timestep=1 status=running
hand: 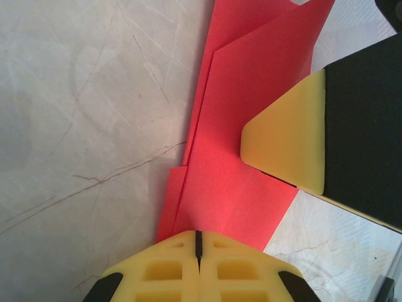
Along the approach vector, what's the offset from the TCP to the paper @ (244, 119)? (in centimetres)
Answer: Around 3.5 centimeters
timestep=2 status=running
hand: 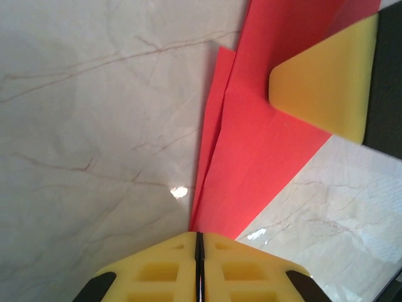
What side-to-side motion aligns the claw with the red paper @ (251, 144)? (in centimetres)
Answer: Right by 2.2 centimeters
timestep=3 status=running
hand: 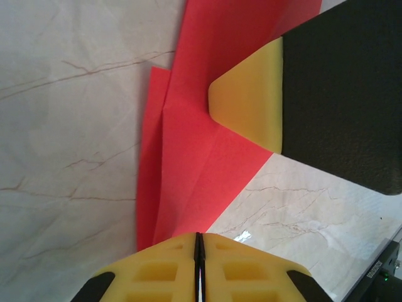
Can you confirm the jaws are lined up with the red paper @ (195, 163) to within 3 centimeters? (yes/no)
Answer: Yes
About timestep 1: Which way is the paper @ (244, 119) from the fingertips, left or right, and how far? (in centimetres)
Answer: Right by 2.0 centimeters
